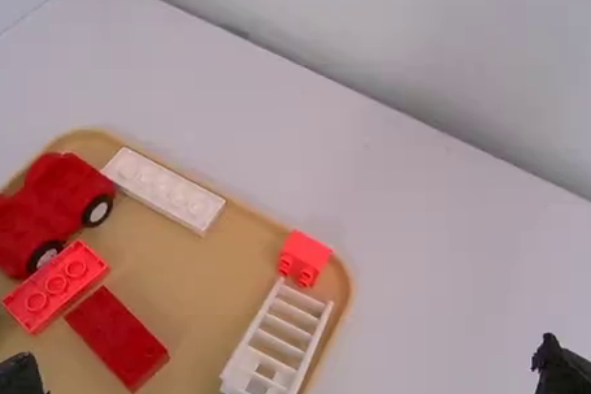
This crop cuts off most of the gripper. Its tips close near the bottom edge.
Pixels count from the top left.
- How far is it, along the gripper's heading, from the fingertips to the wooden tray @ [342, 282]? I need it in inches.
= 9.5
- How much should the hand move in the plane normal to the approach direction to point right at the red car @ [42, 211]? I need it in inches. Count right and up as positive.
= -6.8, -3.7
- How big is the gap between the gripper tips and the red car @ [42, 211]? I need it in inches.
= 12.3
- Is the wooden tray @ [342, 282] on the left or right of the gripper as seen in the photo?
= right
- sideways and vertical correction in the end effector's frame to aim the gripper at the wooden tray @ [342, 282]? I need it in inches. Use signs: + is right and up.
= 1.5, -6.0
